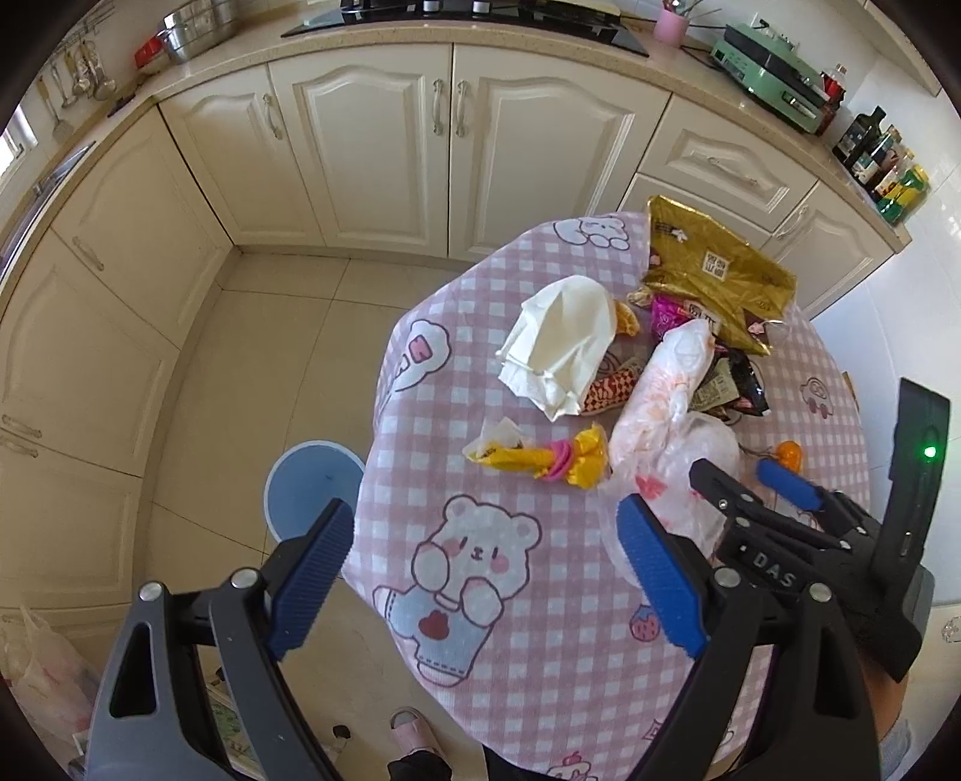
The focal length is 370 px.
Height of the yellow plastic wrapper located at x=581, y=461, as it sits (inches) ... 1.3
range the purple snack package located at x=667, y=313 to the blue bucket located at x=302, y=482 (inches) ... 31.4
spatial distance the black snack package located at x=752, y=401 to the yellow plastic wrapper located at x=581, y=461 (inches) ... 7.3
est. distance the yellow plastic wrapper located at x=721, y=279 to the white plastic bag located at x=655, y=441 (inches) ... 5.7
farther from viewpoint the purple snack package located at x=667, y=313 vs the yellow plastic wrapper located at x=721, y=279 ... purple snack package
